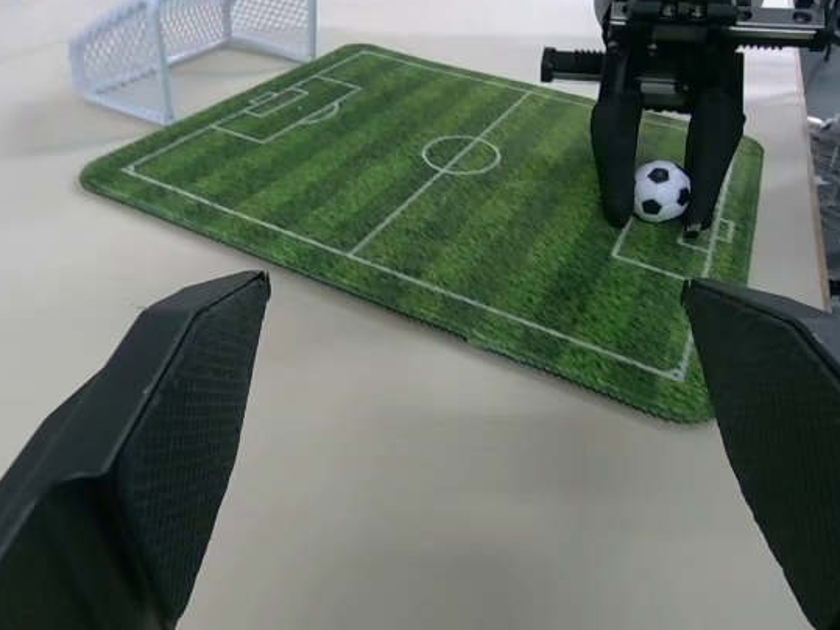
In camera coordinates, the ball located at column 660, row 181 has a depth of 8.7 inches.
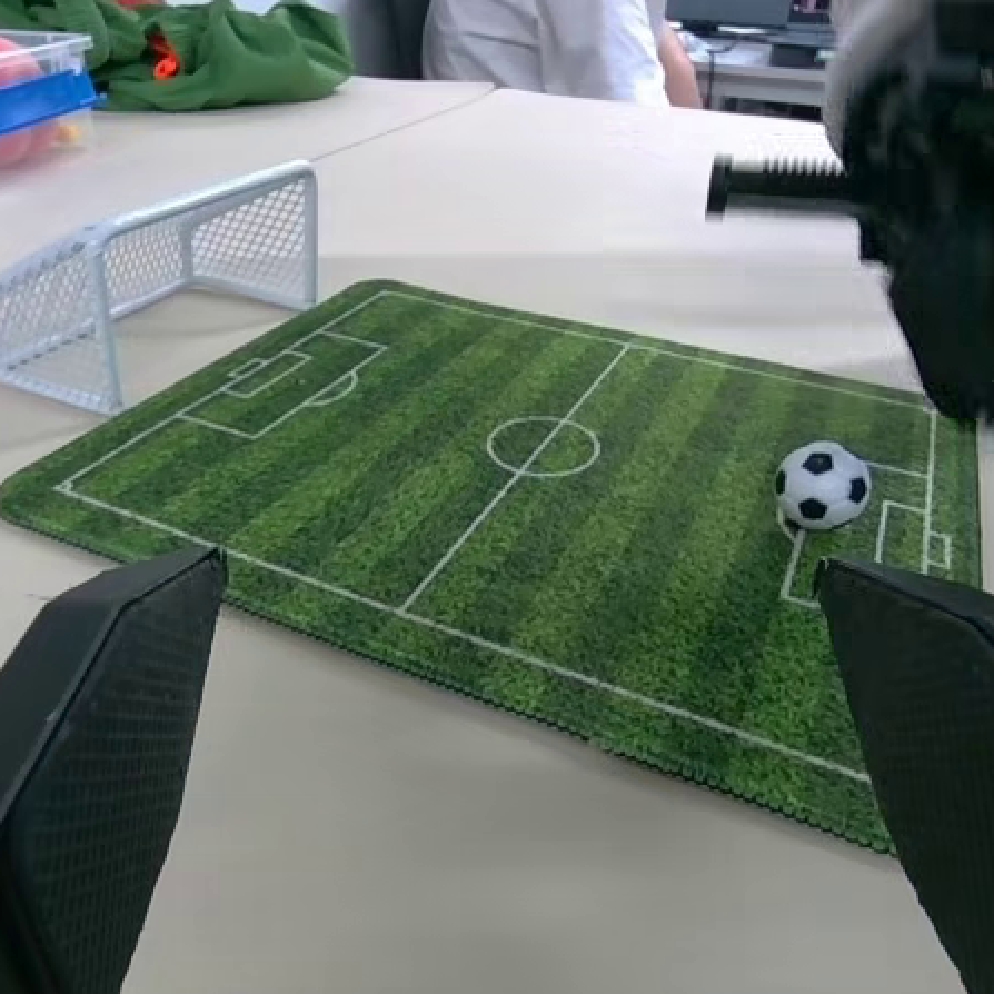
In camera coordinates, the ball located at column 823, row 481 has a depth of 8.7 inches.
